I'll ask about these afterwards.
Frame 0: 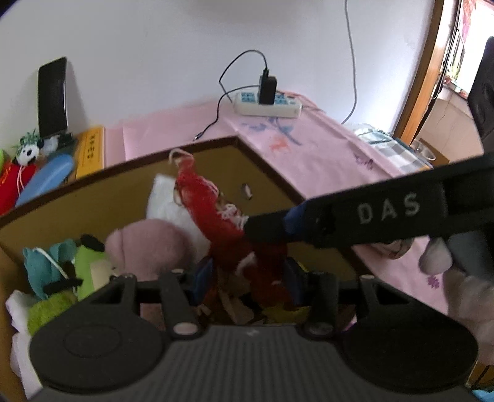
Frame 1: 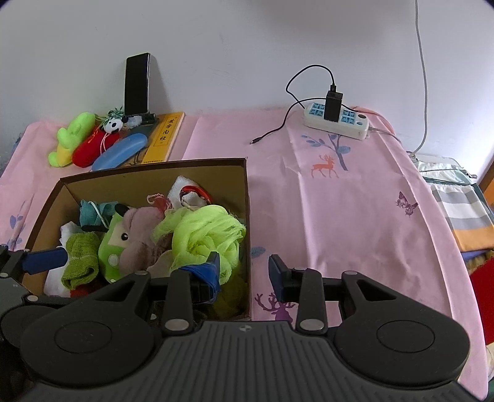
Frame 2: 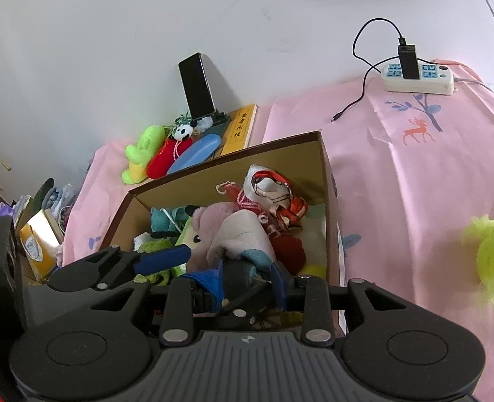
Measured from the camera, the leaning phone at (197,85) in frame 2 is 52 centimetres away.
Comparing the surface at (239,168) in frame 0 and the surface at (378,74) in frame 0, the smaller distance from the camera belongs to the surface at (239,168) in frame 0.
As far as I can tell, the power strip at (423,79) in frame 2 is 34 centimetres from the camera.
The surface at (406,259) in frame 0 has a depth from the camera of 27 centimetres.
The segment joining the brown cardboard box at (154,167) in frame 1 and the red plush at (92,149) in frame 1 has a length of 32 centimetres.
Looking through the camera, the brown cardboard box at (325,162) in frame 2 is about 21 centimetres away.
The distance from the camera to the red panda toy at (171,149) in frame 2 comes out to 58 centimetres.
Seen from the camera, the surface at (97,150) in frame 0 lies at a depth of 36 centimetres.
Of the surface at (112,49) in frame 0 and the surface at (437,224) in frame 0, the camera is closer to the surface at (437,224) in frame 0.
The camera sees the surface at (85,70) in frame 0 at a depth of 32 centimetres.
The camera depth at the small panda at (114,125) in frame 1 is 49 centimetres.
